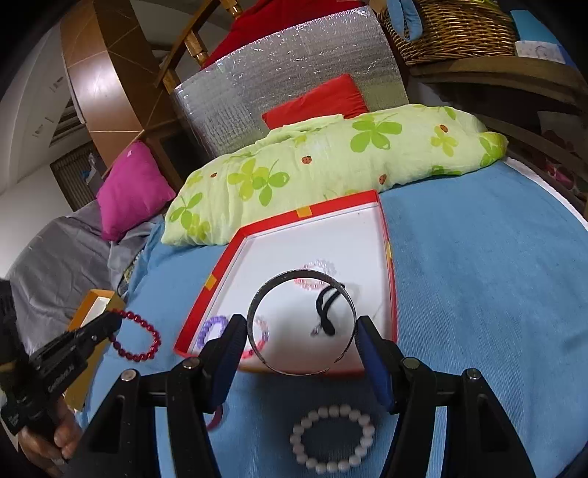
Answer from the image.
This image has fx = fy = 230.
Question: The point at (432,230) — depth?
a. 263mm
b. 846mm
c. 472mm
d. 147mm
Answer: a. 263mm

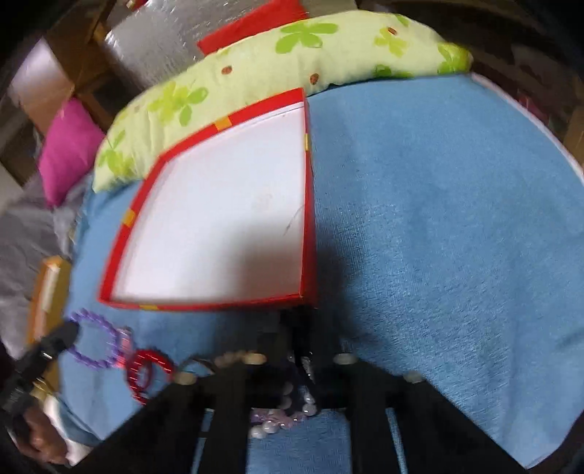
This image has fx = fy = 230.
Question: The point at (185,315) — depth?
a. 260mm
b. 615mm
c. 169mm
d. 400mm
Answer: c. 169mm

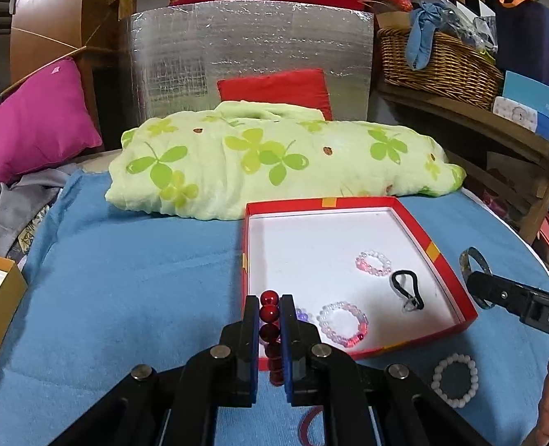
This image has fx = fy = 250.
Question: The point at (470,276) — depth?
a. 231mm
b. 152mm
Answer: b. 152mm

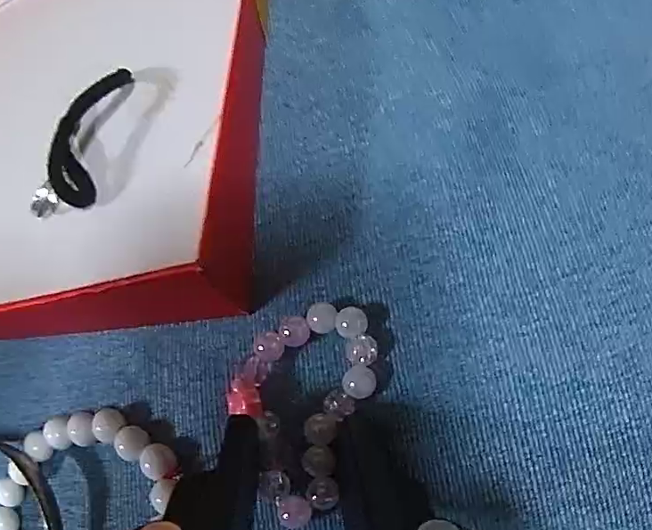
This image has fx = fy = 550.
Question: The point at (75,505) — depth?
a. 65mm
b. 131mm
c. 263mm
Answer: b. 131mm

